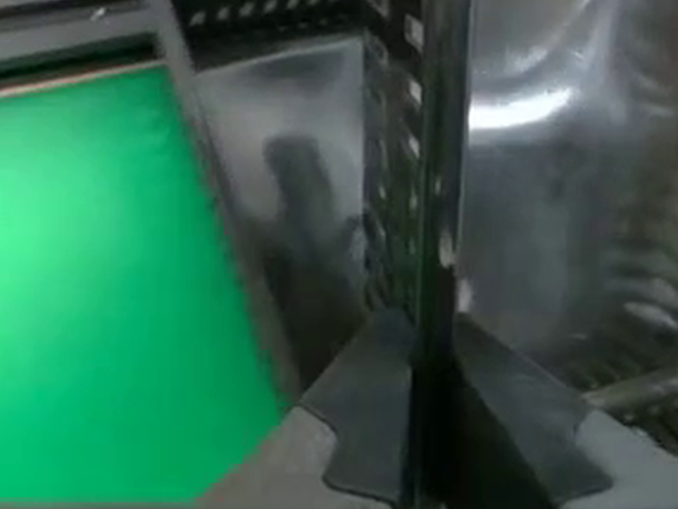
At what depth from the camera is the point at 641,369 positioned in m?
0.210

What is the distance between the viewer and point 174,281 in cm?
19.3

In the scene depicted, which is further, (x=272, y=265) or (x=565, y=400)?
(x=272, y=265)

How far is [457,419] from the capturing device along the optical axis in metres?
0.085

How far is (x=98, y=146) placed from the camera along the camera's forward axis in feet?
0.627

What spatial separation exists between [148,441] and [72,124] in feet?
0.259

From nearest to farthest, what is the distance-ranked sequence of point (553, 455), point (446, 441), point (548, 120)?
point (553, 455) → point (446, 441) → point (548, 120)

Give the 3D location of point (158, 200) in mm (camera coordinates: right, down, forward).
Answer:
(-45, -14, 194)

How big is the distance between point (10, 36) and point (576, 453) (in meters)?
0.157

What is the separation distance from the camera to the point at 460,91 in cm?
8.0

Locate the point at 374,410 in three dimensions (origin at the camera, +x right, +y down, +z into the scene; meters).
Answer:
(0.003, 0.015, 0.074)

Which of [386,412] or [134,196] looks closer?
[386,412]

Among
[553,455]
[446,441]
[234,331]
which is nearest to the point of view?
[553,455]

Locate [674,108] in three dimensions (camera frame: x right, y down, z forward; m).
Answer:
(0.081, -0.035, 0.184)

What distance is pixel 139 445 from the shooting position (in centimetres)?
18.3

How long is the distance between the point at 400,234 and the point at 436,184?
0.019m

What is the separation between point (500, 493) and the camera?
2.77 inches

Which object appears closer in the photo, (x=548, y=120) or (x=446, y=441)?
(x=446, y=441)

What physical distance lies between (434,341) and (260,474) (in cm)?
3.3

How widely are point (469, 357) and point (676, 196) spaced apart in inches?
5.10

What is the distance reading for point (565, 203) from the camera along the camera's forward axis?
0.183 meters

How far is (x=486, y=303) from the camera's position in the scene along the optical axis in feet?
0.617

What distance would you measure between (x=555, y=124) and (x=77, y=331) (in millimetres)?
121
